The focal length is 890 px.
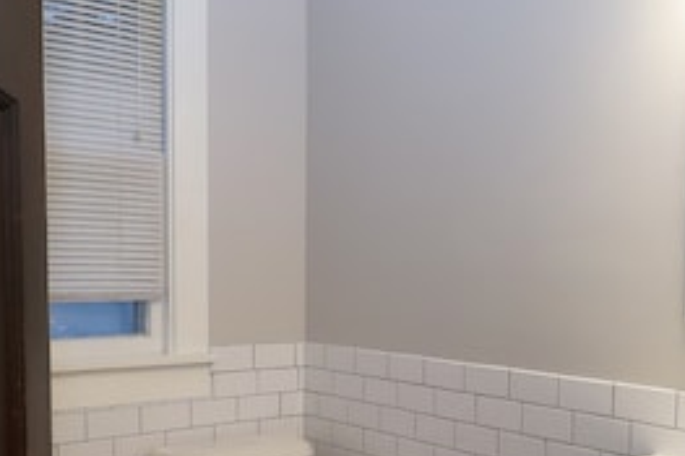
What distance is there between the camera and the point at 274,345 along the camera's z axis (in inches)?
115

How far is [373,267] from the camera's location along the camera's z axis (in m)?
2.72

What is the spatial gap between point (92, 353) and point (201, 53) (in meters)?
0.95

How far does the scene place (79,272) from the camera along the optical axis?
8.49 ft

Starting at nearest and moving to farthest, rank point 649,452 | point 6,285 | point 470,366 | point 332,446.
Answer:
point 6,285
point 649,452
point 470,366
point 332,446

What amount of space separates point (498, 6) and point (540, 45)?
19 centimetres

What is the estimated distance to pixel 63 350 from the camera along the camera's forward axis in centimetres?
256

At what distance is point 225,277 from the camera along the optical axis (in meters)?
2.83

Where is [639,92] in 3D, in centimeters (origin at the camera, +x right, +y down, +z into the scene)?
(67, -30, 202)

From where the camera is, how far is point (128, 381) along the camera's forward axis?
8.62ft

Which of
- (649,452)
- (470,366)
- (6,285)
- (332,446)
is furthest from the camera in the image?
(332,446)

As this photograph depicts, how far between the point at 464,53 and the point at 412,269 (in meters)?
0.61

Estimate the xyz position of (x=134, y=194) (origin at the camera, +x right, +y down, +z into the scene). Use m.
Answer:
(-0.61, -0.09, 2.69)

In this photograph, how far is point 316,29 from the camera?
2972mm

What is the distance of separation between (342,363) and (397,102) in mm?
820

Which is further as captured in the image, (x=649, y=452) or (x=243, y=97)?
(x=243, y=97)

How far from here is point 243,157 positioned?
9.45 ft

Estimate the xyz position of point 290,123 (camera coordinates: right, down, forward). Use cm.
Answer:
(-17, -33, 298)

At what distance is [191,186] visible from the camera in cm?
277

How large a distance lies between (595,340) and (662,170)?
419 millimetres

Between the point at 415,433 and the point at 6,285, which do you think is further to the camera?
the point at 415,433

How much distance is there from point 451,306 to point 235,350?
30.3 inches

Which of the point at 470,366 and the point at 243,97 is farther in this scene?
the point at 243,97
